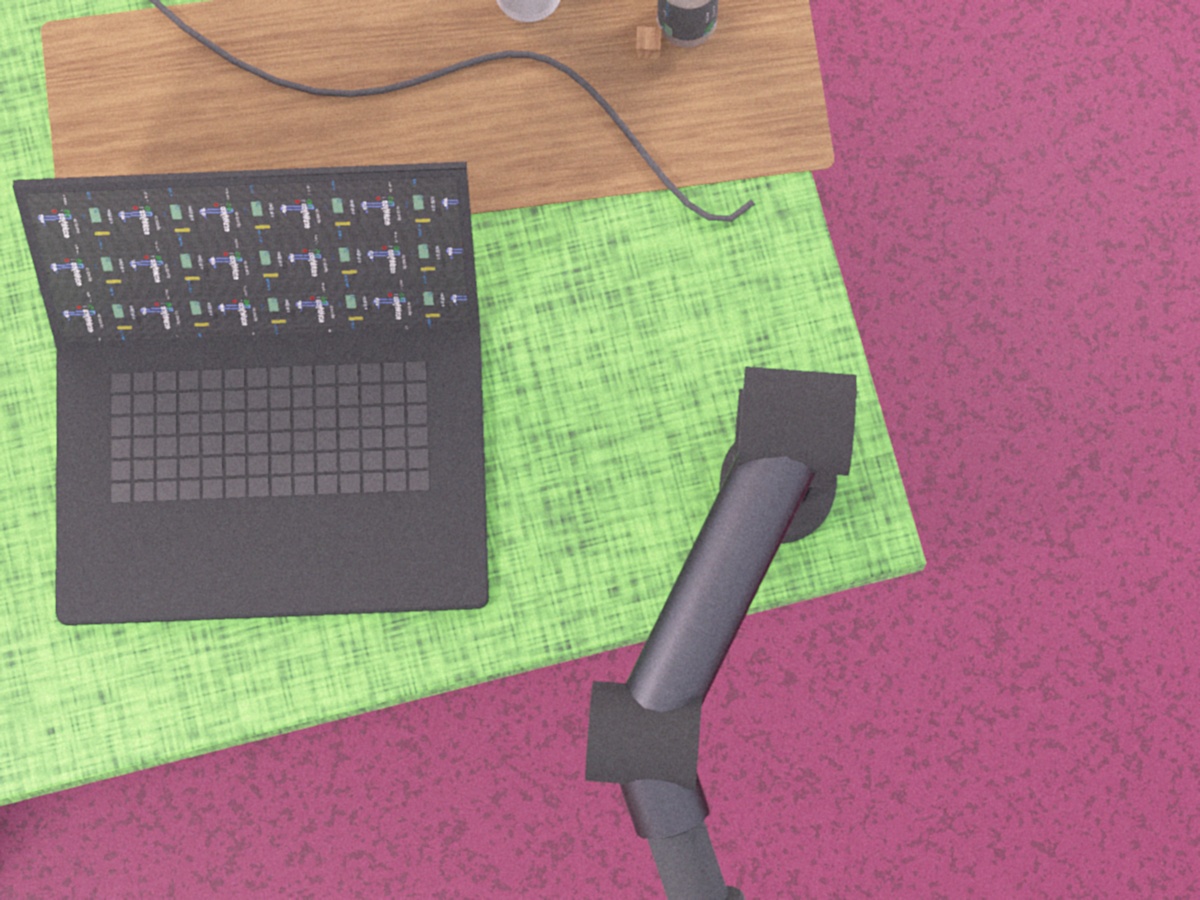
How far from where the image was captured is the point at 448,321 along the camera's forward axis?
2.714 m

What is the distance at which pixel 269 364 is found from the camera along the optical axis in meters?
2.722

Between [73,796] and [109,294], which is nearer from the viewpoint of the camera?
[109,294]

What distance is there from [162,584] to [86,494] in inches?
3.97

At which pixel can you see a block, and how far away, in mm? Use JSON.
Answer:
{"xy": [648, 42], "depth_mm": 2785}

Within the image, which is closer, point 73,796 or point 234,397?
point 234,397

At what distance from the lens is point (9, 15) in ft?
9.251

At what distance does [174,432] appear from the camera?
2.706 meters

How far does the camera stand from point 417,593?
2669 millimetres

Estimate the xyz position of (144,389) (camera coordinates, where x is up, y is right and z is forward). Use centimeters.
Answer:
(5.1, -38.0, 271.6)

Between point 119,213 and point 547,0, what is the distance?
17.32 inches

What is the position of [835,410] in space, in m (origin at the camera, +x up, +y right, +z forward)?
(0.028, 0.166, 2.289)

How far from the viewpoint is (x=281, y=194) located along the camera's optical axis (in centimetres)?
256.5

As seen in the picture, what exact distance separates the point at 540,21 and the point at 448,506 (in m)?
0.442

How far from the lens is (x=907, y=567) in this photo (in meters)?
2.687

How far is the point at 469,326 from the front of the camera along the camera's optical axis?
2722mm

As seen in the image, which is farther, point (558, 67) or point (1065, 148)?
point (1065, 148)

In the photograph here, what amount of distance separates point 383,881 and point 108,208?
940 millimetres
